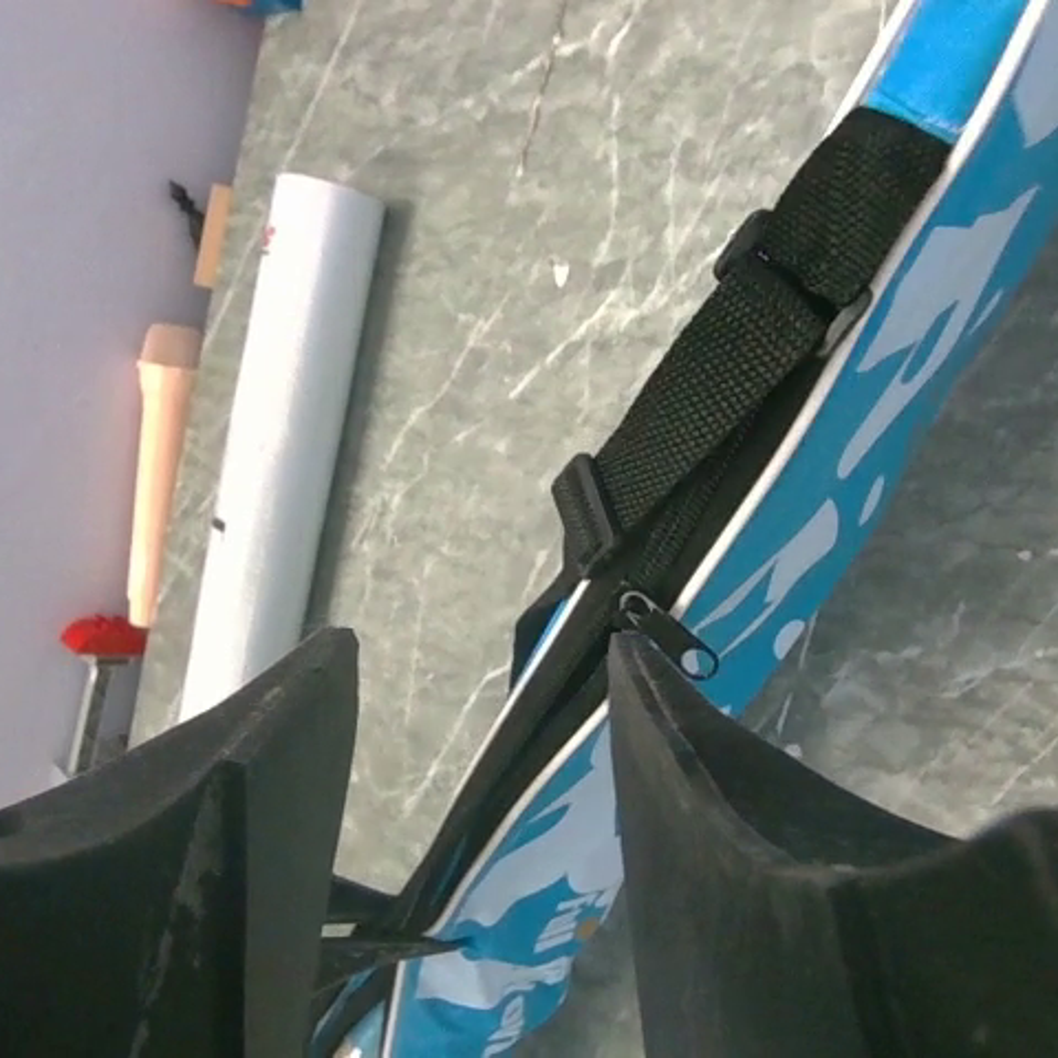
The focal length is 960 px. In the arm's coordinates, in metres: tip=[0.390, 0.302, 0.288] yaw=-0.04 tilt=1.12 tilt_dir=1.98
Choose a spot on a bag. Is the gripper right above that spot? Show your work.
Bag: at (721, 505)
Where the gripper would land: (992, 617)
Offset right in the picture ≈ 0.010 m (measured parallel to the ground, though from here the point appears left of the landing spot)
Offset up in the picture ≈ 0.025 m
Picture right, in the arm's axes = (cos(yaw), sin(yaw)) = (cos(-0.04), sin(-0.04)) = (0.999, -0.040)
Picture up, in the arm's axes = (-sin(yaw), cos(yaw)) = (0.040, 0.999)
Move = offset right · picture right + offset up · picture up = 0.010 · (0.999, -0.040) + 0.025 · (0.040, 0.999) = (0.011, 0.025) m
Goal = tip + move = (0.390, 0.302) + (0.011, 0.025) = (0.401, 0.327) m
Distance to move = √(0.011² + 0.025²) = 0.027 m
Lined up (within 0.02 m)? 0.027 ≥ 0.02, so no
